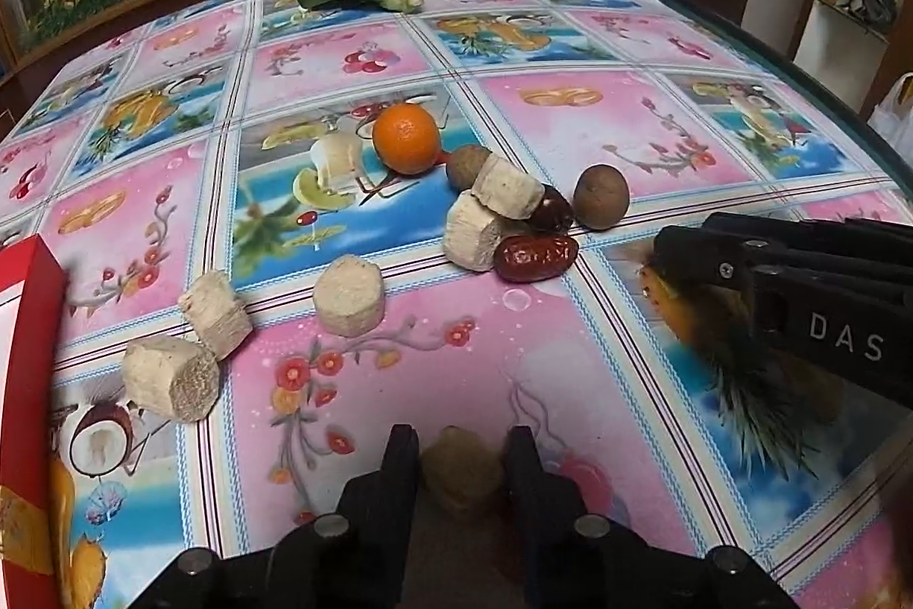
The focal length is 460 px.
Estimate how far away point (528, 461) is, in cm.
10.5
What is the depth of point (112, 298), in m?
0.161
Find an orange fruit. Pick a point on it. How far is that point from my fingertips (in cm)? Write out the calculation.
Where the fingertips would meet: pixel (461, 440), depth ≈ 13.1 cm
Orange fruit: pixel (406, 137), depth ≈ 17.9 cm
Forward = object depth - fingertip depth = 17.9 - 13.1 = 4.8 cm
Right of the fingertips ≈ -2.3 cm
Down from the fingertips ≈ -11.0 cm
Total distance = √(forward² + right² + down²) = √(4.8² + (-2.3)² + (-11.0)²) = 12.2 cm
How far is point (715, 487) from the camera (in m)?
0.119
